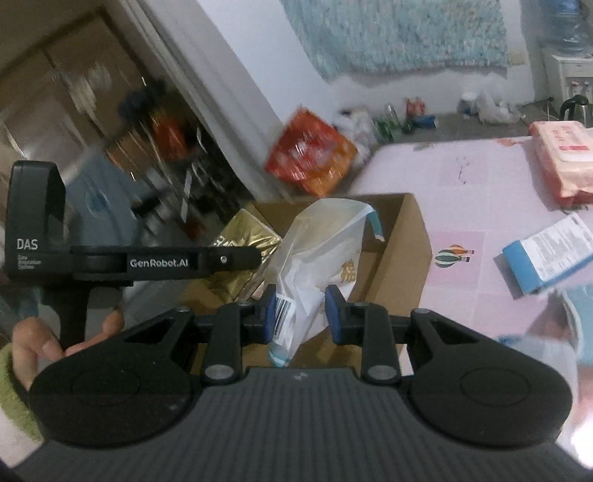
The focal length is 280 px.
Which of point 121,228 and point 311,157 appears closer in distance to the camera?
point 311,157

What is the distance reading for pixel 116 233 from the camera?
2182 mm

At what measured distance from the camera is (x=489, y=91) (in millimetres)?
1176

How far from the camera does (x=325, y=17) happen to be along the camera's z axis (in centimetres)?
144.7

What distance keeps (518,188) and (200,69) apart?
1.69 meters

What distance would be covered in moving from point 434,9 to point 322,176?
122.2 cm

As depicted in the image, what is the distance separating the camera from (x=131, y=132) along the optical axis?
2309 mm

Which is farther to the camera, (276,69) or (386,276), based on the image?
(276,69)

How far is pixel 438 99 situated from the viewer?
56.46 inches

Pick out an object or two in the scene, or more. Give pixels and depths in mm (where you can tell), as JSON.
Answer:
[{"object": "pink mat", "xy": [460, 174], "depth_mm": 457}, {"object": "gold pack", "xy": [244, 237]}, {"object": "blue-and-white box", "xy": [545, 255]}, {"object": "clear plastic bag", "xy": [322, 244]}, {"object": "pink wipes pack", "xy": [563, 159]}]

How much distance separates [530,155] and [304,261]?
514 millimetres

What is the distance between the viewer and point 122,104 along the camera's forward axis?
6.456 feet

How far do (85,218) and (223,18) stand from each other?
2.01 meters

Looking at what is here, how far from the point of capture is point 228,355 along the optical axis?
6.4 cm

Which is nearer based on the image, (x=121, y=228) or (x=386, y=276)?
(x=386, y=276)

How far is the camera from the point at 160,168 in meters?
2.47

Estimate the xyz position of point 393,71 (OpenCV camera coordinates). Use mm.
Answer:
(601, -1010, 1491)

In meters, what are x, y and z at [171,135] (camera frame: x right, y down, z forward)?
(-1.122, -0.832, 2.159)
